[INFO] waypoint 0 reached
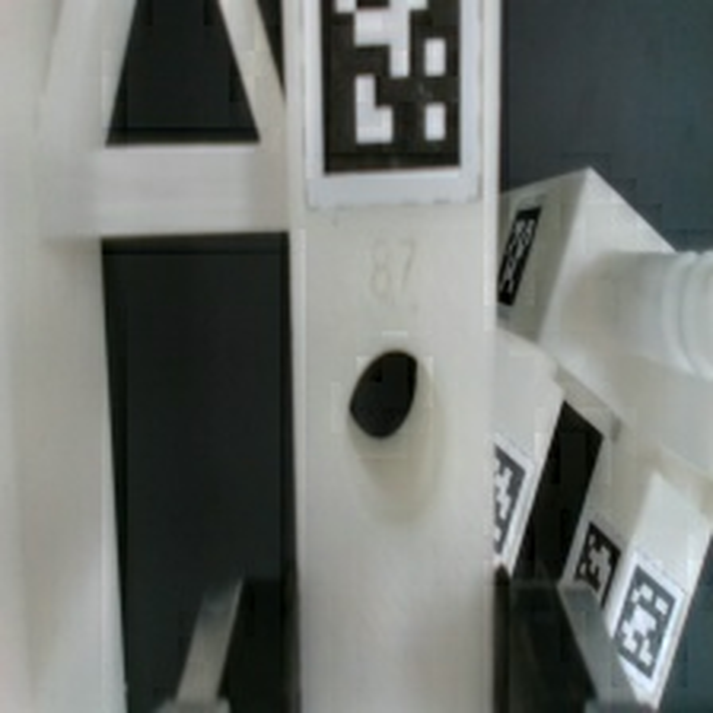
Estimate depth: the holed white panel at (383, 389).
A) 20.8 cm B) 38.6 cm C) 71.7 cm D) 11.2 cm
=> A)
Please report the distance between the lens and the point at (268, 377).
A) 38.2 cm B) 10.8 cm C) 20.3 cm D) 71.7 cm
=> C)
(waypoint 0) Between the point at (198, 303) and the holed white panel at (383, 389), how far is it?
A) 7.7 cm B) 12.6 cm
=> A)
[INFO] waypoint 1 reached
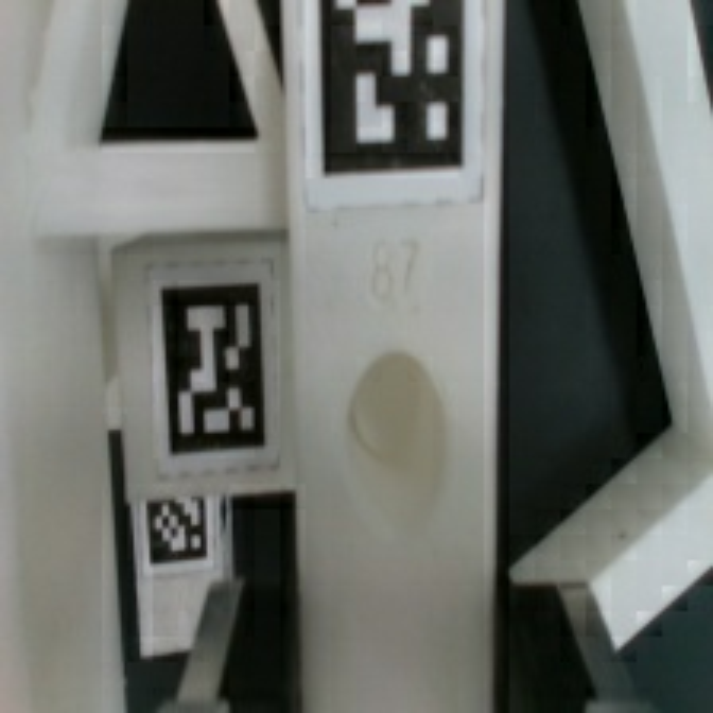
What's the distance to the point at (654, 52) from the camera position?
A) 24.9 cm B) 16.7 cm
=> B)
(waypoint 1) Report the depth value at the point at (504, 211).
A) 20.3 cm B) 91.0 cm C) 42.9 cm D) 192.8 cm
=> A)
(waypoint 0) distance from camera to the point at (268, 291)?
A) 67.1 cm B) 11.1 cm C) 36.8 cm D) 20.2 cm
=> D)
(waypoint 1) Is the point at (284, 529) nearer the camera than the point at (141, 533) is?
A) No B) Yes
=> A)
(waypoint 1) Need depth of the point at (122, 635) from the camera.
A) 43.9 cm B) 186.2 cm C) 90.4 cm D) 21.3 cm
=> D)
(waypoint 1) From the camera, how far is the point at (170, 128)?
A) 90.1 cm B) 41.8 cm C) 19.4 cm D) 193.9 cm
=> C)
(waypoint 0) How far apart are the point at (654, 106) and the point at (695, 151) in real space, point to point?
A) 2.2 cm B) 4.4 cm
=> A)
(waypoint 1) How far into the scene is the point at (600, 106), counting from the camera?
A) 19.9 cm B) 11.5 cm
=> A)
